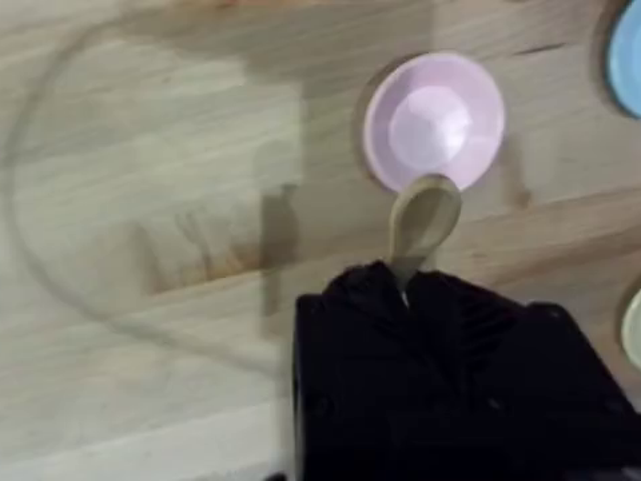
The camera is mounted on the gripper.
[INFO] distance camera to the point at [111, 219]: 27.6 centimeters
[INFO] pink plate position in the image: [434, 120]
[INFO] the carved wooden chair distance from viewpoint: not visible
